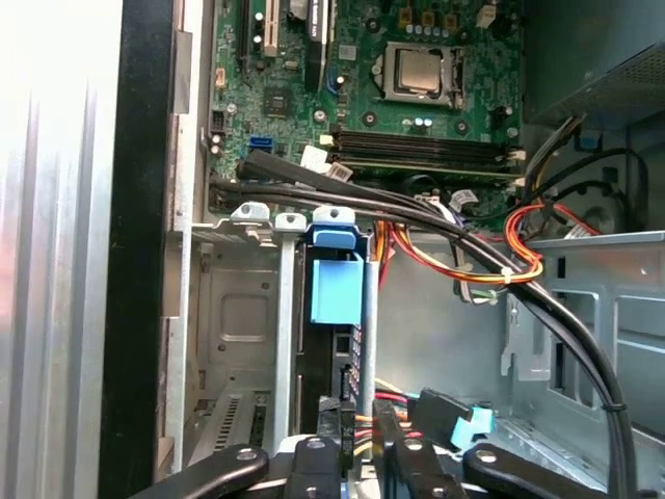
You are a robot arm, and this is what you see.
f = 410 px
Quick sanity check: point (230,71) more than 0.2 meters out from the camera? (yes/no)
yes

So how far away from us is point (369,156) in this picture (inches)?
about 12.2 inches

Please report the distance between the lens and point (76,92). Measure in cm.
about 30.9 centimeters

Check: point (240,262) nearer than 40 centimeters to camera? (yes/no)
yes

